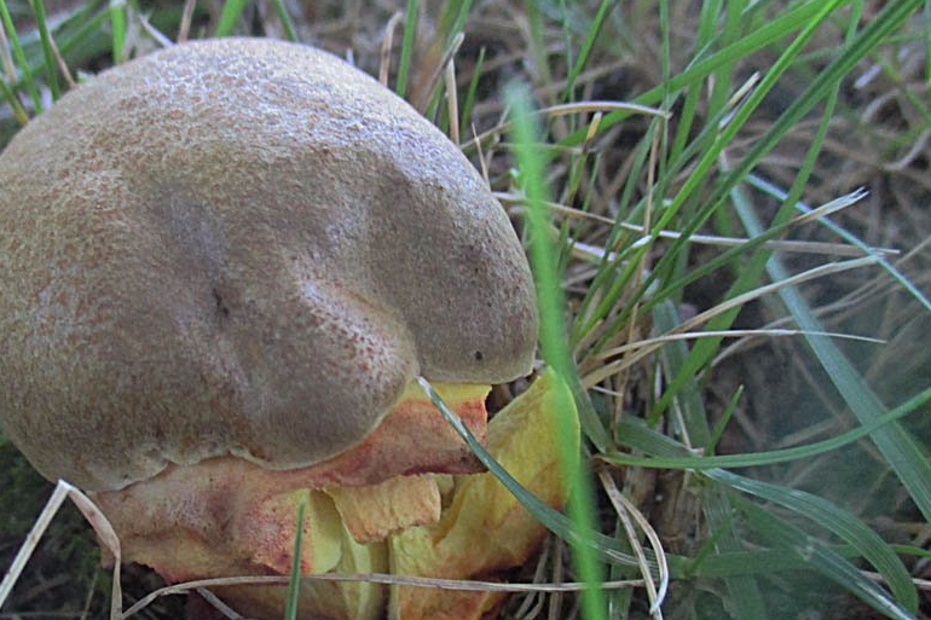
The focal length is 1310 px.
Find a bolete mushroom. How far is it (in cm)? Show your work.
Pixel: (244, 322)
Endpoints: (57, 104), (489, 616)
Size in pixels = sqrt((489 - 57)^2 + (616 - 104)^2) = 670 px
Real size ≈ 7.0 cm
Depth = focal length * real size / size in pixels = 1310 * 7.0 / 670 = 13.7 cm
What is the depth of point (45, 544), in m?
0.171
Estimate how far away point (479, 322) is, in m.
0.138
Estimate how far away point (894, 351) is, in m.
0.170
